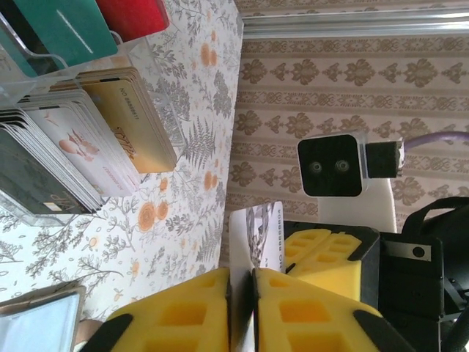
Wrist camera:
Question: For pointing straight at the white patterned credit card @ (256, 235), is the needed shift up or down in the camera frame?
Answer: up

Question: Guess how far the white patterned credit card @ (256, 235) is from the lens. In cm, please. Number only.
Answer: 9.4

Question: The white patterned credit card @ (256, 235) sideways from the fingers: how far, in cm?
Answer: 0.5 to the right

